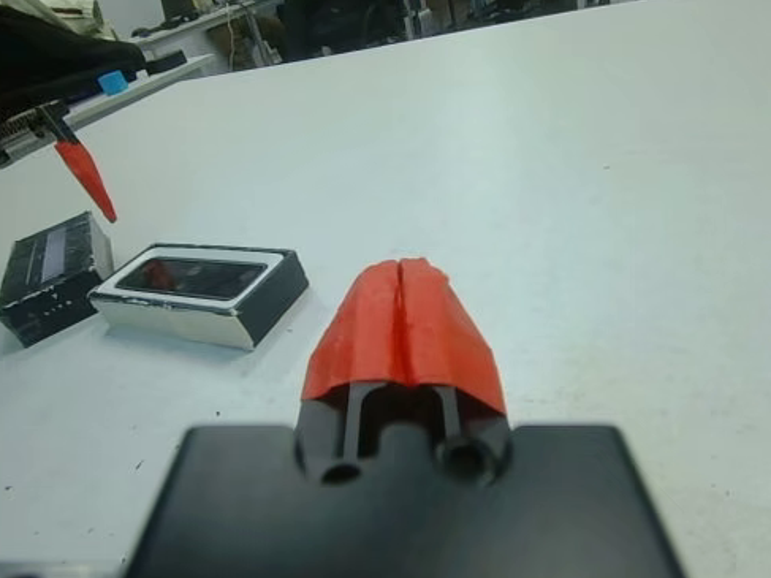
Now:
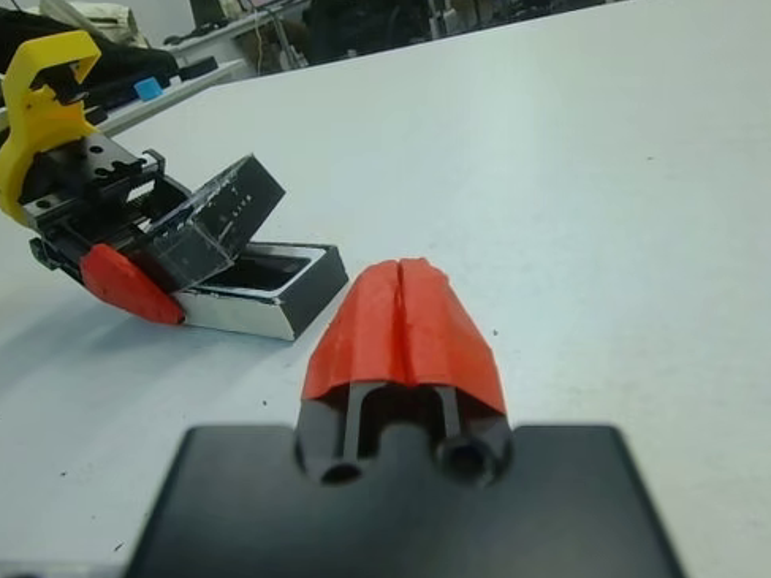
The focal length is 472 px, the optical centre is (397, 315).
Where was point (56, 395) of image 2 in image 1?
[2, 405]
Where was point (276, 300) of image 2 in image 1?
[232, 310]
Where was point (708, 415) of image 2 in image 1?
[665, 427]
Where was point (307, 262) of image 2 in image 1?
[264, 268]
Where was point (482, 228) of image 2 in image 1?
[448, 234]
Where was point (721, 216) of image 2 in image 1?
[681, 225]
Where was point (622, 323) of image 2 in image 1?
[584, 333]
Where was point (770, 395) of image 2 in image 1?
[725, 406]
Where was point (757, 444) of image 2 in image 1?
[712, 457]
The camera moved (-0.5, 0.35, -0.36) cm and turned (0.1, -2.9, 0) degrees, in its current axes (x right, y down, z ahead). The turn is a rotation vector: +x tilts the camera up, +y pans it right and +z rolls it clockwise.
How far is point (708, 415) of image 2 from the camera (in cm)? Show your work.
Match in image 1: (665, 427)
Lens distortion: small
Corrected for the turn = (665, 427) rotated by (-0.1, 2.9, 0) degrees = (698, 431)
Shift in y = 431 − 415 = 16 px
Pixels from centre = 431 − 315 = 116 px
Depth = (focal length × move down − pixels from centre × move ahead) ÷ shift = (472 × 0.35 − 116 × (-0.36)) ÷ 16 = (165.2 − (-41.76)) ÷ 16 = 206.96 ÷ 16 = 12.9 cm
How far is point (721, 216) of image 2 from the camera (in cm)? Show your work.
Match in image 1: (681, 225)
Lens distortion: small
Corrected for the turn = (681, 225) rotated by (-0.1, 2.9, 0) degrees = (714, 223)
Shift in x = 714 − 721 = -7 px, too small to triangulate
Estimated depth ≈ 18.6 cm
